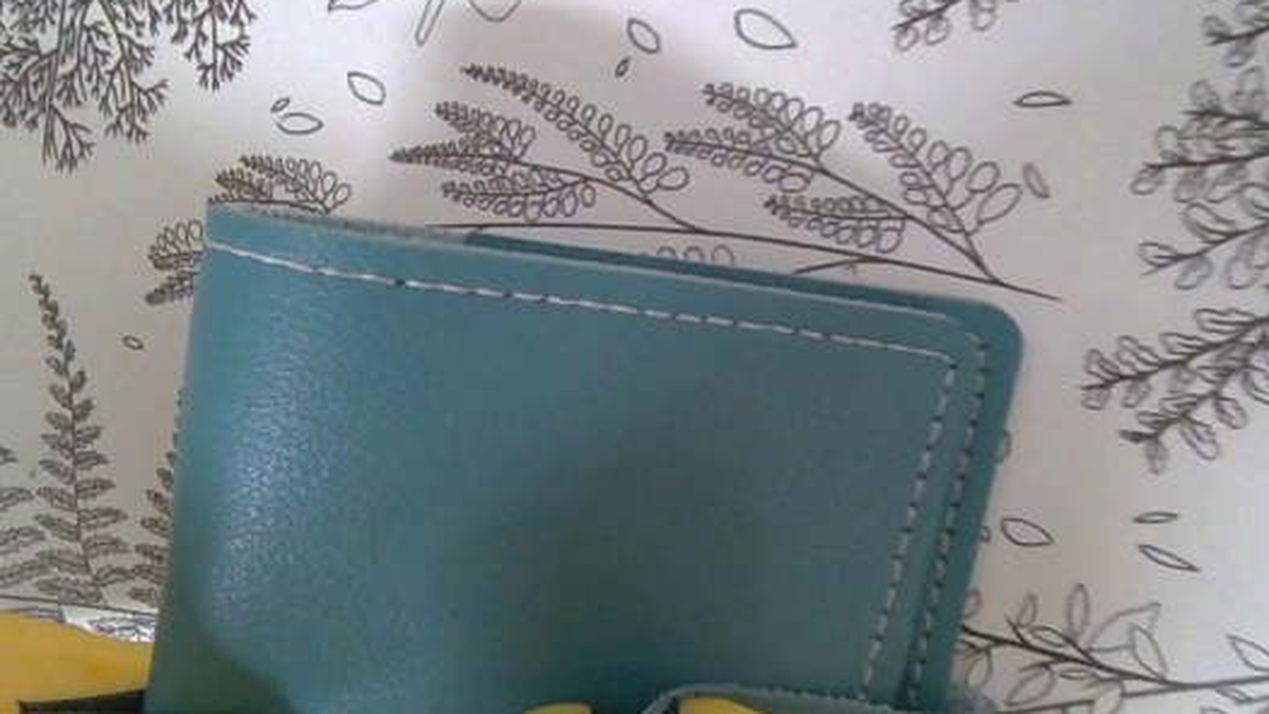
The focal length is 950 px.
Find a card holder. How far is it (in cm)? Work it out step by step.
Location: (572, 510)
Endpoints: (175, 494), (968, 583)
Apparent span = sqrt((968 - 175)**2 + (583 - 494)**2) = 798 px
Real span ~ 7.9 cm
Depth = focal length * real span / apparent span = 950 * 7.9 / 798 = 9.4 cm
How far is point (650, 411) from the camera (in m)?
0.090
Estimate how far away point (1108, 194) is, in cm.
9.4
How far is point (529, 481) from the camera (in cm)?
8.9
